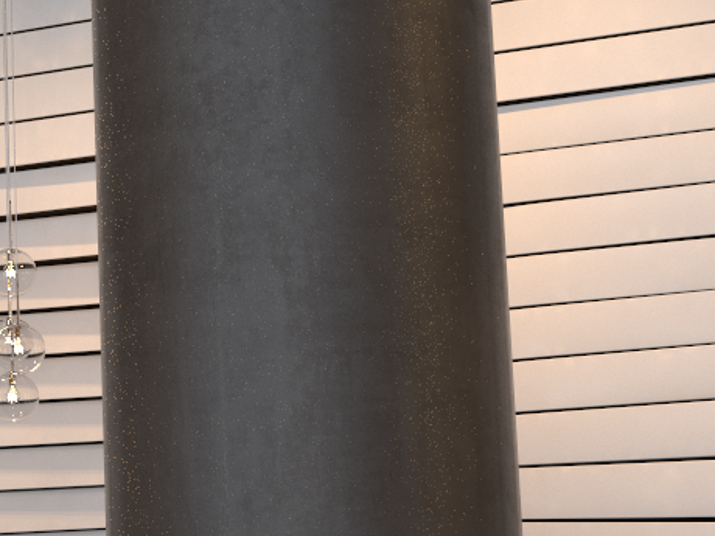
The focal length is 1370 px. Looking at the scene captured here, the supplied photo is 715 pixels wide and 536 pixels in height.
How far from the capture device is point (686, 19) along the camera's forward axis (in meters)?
4.59

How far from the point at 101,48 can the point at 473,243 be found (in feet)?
1.22

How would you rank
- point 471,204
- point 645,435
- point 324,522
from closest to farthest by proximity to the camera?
1. point 324,522
2. point 471,204
3. point 645,435

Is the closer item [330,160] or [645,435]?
[330,160]

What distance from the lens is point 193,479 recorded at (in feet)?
3.59

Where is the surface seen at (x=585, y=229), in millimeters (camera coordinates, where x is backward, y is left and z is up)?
(-4618, -771, 131)

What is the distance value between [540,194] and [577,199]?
0.43ft

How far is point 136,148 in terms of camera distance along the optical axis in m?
1.17

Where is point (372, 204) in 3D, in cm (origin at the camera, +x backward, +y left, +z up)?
(-111, -1, 5)

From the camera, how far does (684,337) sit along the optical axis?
4395 millimetres

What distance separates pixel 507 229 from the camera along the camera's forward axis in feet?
15.5

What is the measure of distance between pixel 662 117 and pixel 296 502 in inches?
148

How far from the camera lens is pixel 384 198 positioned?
1119 millimetres

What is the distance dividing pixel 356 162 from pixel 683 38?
3.70 metres

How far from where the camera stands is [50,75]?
17.8ft

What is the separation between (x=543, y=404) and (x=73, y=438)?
212cm

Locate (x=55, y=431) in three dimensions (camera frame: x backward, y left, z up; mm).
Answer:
(-5693, 1248, -676)

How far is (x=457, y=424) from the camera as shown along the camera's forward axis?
1.13 metres

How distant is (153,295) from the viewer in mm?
1137

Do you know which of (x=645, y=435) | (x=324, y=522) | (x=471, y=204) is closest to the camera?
(x=324, y=522)

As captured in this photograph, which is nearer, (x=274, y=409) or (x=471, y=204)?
(x=274, y=409)

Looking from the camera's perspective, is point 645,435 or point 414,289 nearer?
point 414,289

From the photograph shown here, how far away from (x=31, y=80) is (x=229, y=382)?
4.59 metres
